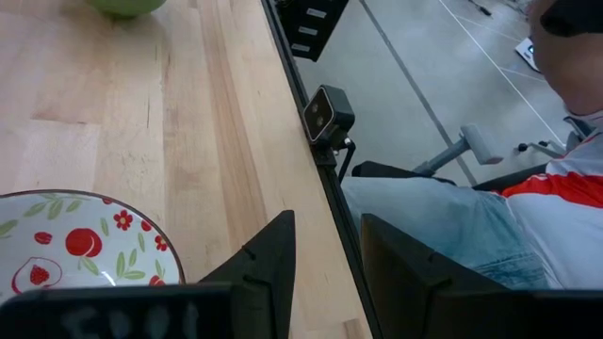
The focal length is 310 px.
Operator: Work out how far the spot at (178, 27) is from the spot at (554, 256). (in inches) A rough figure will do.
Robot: 26 inches
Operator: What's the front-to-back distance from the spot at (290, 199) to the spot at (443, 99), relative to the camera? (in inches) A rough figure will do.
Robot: 78 inches
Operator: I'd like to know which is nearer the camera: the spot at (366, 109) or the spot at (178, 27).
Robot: The spot at (178, 27)
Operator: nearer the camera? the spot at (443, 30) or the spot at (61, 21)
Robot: The spot at (61, 21)
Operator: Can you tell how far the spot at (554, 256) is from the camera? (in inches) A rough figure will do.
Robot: 20 inches
